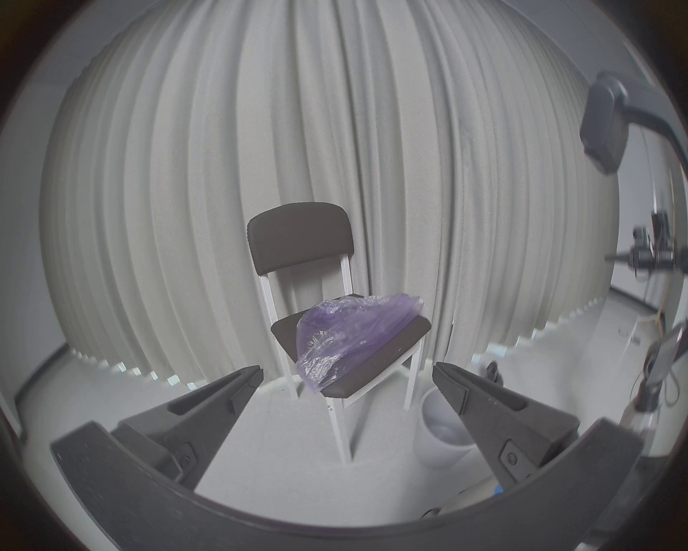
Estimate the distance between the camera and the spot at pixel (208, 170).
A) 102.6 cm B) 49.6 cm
B
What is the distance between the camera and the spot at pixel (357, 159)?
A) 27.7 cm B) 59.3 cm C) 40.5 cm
B
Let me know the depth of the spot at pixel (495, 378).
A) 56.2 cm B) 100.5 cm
A
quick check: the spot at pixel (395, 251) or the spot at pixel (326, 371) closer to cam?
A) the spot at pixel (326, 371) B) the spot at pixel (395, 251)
A
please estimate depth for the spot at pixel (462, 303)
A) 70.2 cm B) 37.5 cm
A
